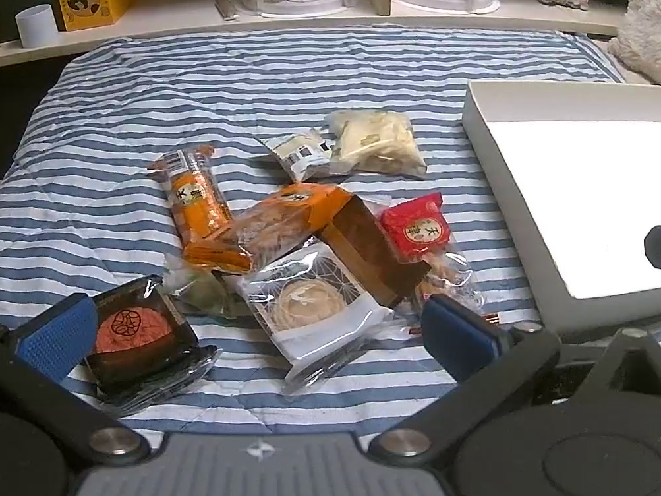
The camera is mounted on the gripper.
If this photo were mirrored by mistake, on which side of the orange snack packet located at (x=284, y=218) would the red wrapper appear, right or left?
left
If the arm must stay on the far side of the red wrapper from the orange snack packet located at (x=284, y=218), which side of the red wrapper should it be on, right or left?
right
